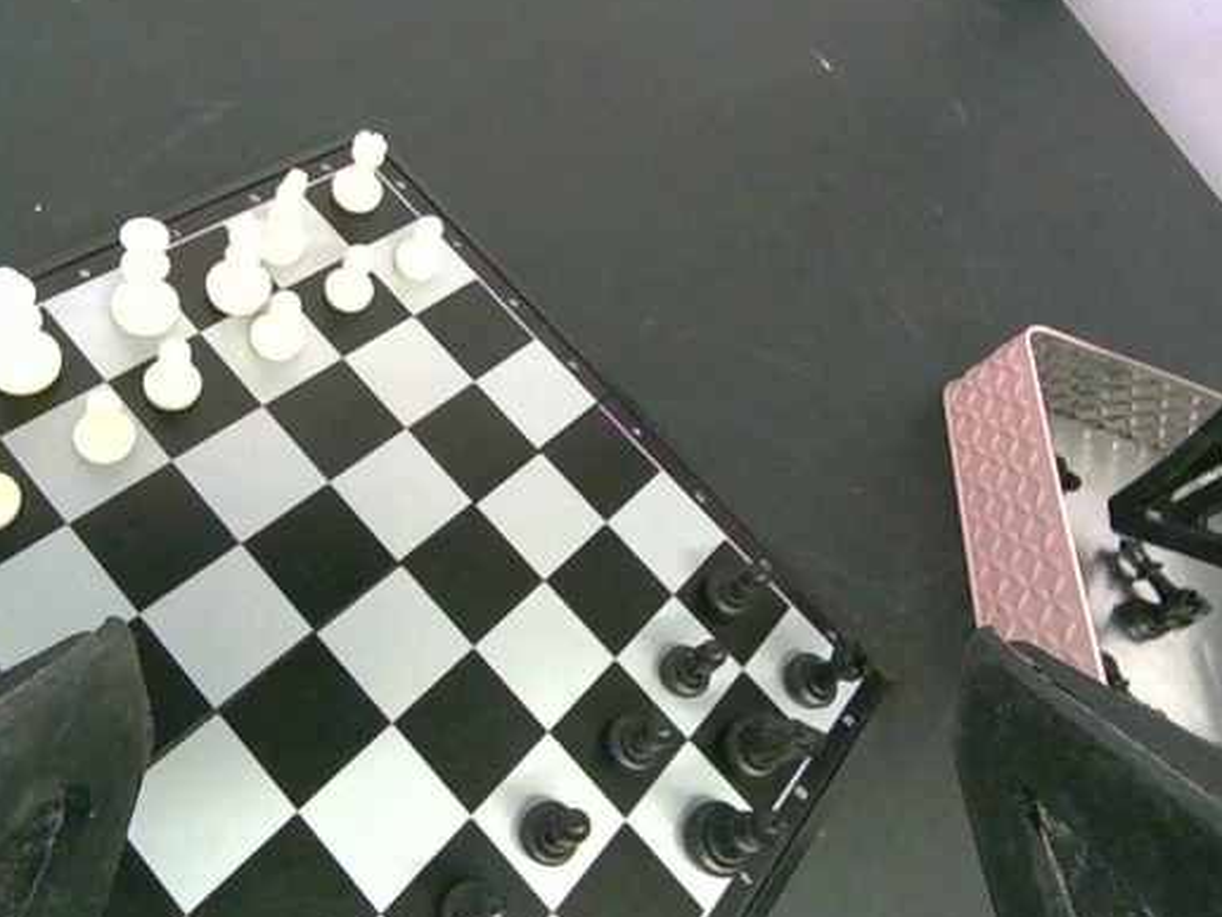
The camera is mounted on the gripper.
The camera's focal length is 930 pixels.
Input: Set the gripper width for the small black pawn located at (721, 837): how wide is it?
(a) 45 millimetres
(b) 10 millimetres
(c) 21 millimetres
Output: c
